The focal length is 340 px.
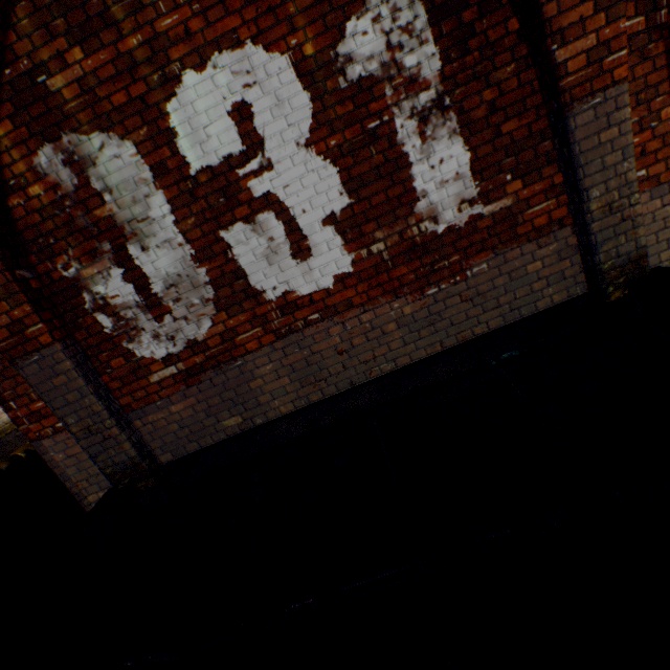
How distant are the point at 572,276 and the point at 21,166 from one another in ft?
15.8

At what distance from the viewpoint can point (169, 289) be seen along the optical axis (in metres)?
3.03

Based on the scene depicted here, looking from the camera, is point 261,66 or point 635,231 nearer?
point 261,66

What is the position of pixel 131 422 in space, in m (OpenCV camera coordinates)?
(-2.07, 0.89, 3.40)

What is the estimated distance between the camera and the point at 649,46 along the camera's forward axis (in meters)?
2.50

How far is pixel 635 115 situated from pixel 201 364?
4219 mm

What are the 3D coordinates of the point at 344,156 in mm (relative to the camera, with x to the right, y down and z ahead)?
(82, -1466, 2752)

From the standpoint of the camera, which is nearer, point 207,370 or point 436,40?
point 436,40

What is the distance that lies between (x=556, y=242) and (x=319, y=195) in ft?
7.04

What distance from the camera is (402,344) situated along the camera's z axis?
10.6ft

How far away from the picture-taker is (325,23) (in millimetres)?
2492

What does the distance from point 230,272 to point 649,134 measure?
3.61m

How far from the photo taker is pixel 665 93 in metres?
2.60

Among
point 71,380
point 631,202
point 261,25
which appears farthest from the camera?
point 71,380

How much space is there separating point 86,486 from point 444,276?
418 cm

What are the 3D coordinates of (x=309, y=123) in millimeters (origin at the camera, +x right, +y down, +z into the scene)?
(-205, -1693, 2676)

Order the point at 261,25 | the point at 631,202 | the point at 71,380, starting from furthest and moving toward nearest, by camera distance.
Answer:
the point at 71,380 → the point at 631,202 → the point at 261,25

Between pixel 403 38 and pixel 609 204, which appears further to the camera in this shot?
pixel 609 204

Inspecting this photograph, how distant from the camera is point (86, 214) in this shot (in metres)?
2.83

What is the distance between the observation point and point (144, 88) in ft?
8.46

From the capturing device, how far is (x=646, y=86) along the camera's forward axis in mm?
2578

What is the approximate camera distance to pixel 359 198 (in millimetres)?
2848

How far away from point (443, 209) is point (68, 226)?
3.21m
